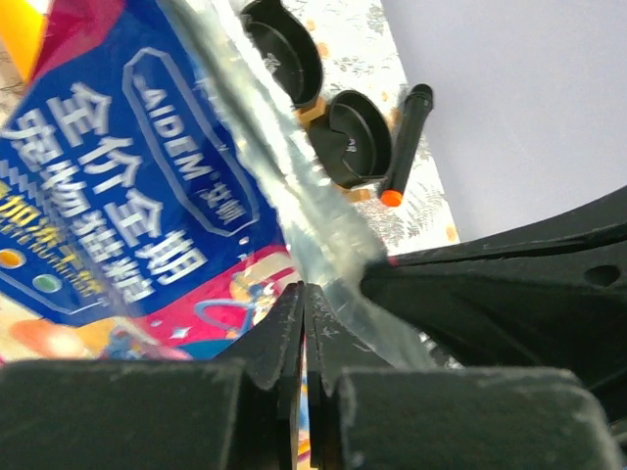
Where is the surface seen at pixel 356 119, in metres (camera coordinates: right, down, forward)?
(0.062, -0.167, 0.614)

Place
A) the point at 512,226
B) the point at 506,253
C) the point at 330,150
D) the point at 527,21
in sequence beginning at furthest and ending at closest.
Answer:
1. the point at 512,226
2. the point at 527,21
3. the point at 330,150
4. the point at 506,253

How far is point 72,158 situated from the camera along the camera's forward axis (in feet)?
0.563

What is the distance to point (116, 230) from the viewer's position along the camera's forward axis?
0.179 m

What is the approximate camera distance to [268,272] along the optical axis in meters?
0.192

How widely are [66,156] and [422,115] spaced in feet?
2.115

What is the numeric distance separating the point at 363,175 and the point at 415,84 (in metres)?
0.296

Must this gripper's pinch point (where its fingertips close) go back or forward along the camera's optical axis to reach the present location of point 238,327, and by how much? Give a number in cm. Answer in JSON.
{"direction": "forward", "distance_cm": 5.7}

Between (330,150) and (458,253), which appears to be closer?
(458,253)

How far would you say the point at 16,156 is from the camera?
17.5 cm

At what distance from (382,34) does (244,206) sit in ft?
2.247

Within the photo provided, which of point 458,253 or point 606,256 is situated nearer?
point 606,256

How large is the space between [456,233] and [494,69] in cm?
29.4

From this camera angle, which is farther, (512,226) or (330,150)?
(512,226)

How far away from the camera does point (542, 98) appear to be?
672 millimetres

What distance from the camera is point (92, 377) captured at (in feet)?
0.107

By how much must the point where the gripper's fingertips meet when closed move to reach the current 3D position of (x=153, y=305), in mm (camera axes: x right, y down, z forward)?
(-70, 12, 43)

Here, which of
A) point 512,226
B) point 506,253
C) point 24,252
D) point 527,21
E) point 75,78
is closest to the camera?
point 506,253

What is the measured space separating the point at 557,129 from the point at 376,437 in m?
0.770

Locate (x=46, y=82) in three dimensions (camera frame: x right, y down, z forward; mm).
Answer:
(-106, -61, 166)

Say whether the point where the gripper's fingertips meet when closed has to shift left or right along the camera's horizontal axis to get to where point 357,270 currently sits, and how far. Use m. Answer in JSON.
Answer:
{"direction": "right", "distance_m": 0.021}

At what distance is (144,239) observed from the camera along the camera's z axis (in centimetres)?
18.0

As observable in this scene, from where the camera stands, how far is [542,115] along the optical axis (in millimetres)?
679

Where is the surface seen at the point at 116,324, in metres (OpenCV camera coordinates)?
(-0.107, 0.049, 0.225)

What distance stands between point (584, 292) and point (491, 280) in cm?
2.6

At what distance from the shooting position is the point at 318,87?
53.1 centimetres

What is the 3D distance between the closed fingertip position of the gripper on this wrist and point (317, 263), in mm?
14
